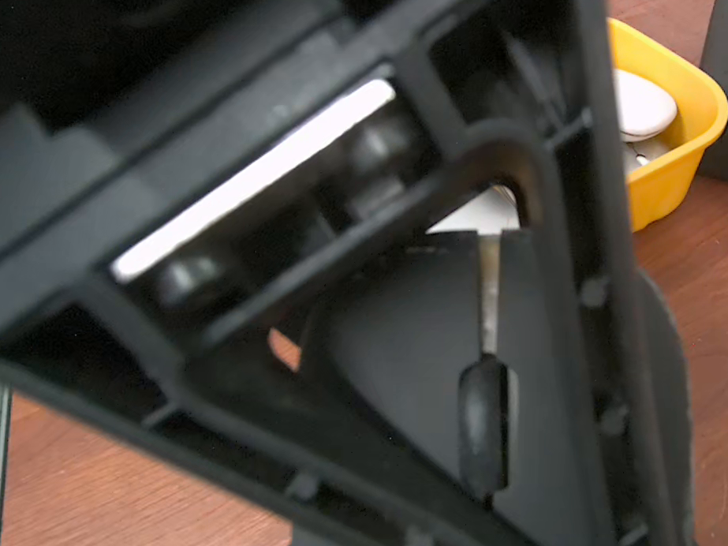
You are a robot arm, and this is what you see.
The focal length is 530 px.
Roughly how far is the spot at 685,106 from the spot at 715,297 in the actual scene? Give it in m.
0.117
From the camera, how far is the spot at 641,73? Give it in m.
0.322
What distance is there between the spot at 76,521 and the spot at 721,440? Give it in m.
0.299
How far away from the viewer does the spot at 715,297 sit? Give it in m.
0.260
